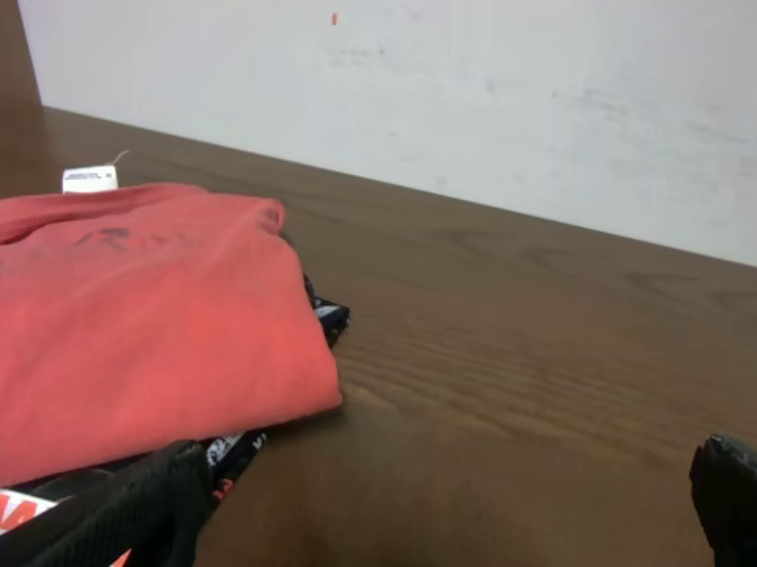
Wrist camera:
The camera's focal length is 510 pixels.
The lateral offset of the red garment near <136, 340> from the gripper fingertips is 14.3 cm left.
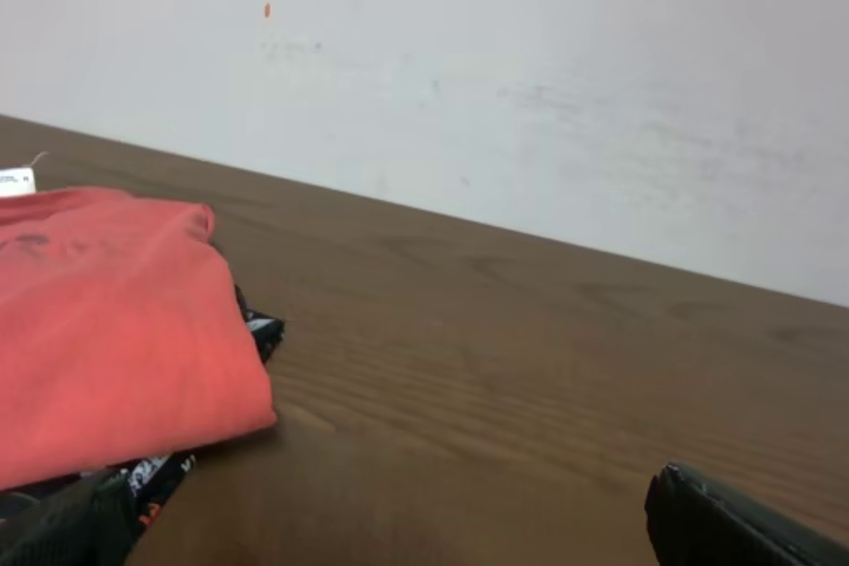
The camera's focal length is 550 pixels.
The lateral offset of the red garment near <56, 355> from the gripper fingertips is 14.3 cm left.
